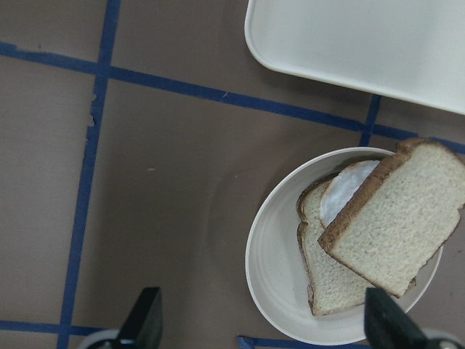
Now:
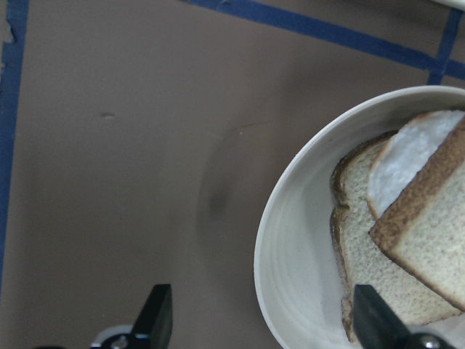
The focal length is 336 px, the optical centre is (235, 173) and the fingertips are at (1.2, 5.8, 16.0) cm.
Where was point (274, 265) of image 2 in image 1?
[259, 263]
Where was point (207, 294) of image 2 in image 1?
[214, 284]
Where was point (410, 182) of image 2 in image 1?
[343, 208]
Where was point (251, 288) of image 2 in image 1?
[244, 279]
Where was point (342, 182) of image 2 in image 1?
[302, 208]
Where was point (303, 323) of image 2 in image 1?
[280, 303]
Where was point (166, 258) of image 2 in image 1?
[185, 259]
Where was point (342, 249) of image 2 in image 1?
[304, 251]
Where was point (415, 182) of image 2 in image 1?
[345, 208]
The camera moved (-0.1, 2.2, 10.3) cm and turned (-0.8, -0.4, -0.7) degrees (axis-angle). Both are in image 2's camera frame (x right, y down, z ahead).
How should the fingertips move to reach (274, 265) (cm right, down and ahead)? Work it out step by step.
Match in image 1: (259, 263)
Lens distortion: small
Corrected for the turn = (259, 263) rotated by (0.8, 0.4, 0.7) degrees = (260, 258)
Parallax in x = 260 − 274 = -14 px
Pixels from centre = 260 − 235 = 25 px
Depth = (focal length × move right − pixels from centre × move ahead) / parallax = (336 × (-0.1) − 25 × 10.3) / (-14) = (-33.6 − 257.5) / (-14) = -291.1 / (-14) = 20.8 cm
Right of the camera = (x − centre x) × depth / focal length = (274 − 235) × 20.8 / 336 = 2.4 cm
Down from the camera = (y − centre y) × depth / focal length = (265 − 173) × 20.8 / 336 = 5.7 cm
Offset = (right, down, depth) − fingertips = (2.4, 5.7, 20.8) − (1.2, 5.8, 16.0) = (1.2, -0.1, 4.8) cm
Between the fingers? no
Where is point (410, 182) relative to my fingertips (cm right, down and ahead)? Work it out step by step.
Match in image 1: (343, 208)
Lens distortion: small
Corrected for the turn = (343, 208) rotated by (0.8, 0.4, 0.7) degrees = (345, 205)
Parallax in x = 345 − 410 = -65 px
Pixels from centre = 345 − 235 = 110 px
Depth = (focal length × move right − pixels from centre × move ahead) / parallax = (336 × (-0.1) − 110 × 10.3) / (-65) = (-33.6 − 1133) / (-65) = -1166.6 / (-65) = 17.9 cm
Right of the camera = (x − centre x) × depth / focal length = (410 − 235) × 17.9 / 336 = 9.3 cm
Down from the camera = (y − centre y) × depth / focal length = (182 − 173) × 17.9 / 336 = 0.5 cm
Offset = (right, down, depth) − fingertips = (9.3, 0.5, 17.9) − (1.2, 5.8, 16.0) = (8.1, -5.3, 1.9) cm
Between the fingers? no
